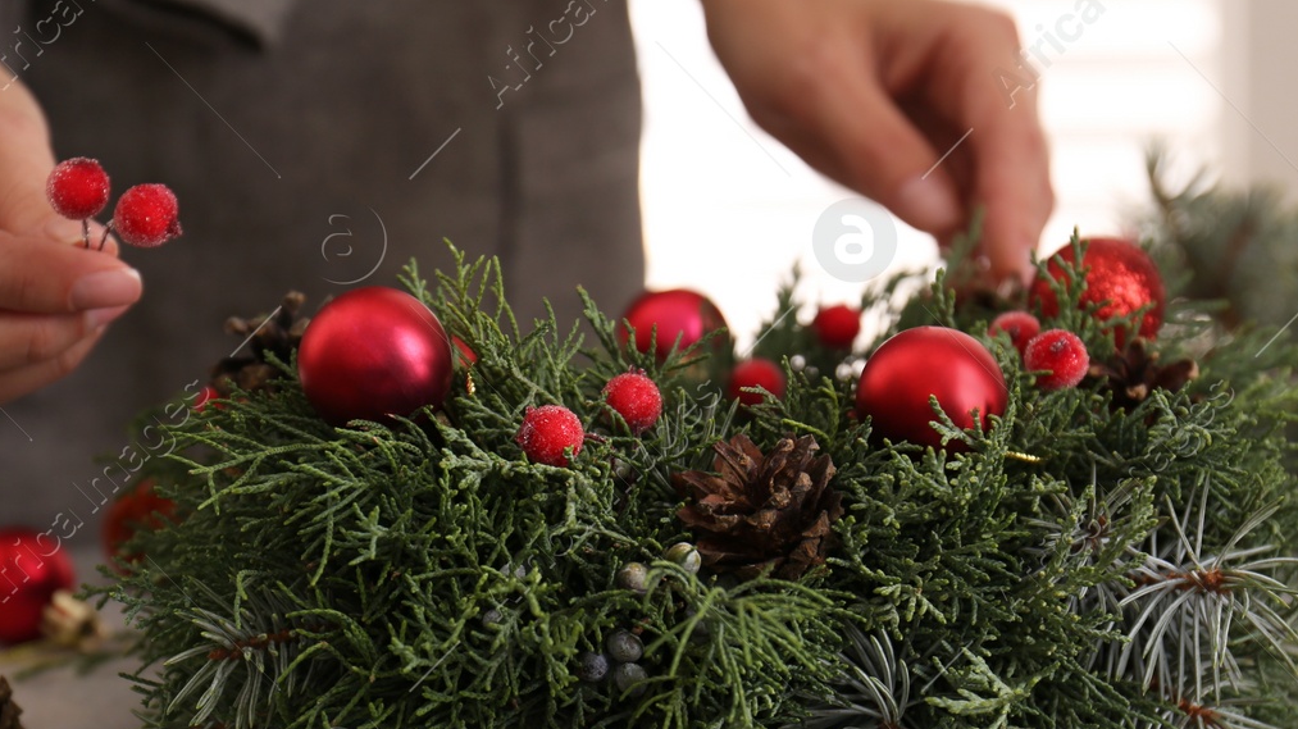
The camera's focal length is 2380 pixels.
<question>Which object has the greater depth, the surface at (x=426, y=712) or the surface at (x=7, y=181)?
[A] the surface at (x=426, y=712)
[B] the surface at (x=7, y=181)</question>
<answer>B</answer>
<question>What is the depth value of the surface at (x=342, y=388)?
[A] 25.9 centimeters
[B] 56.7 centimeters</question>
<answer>B</answer>
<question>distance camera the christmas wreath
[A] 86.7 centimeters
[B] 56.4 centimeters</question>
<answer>B</answer>
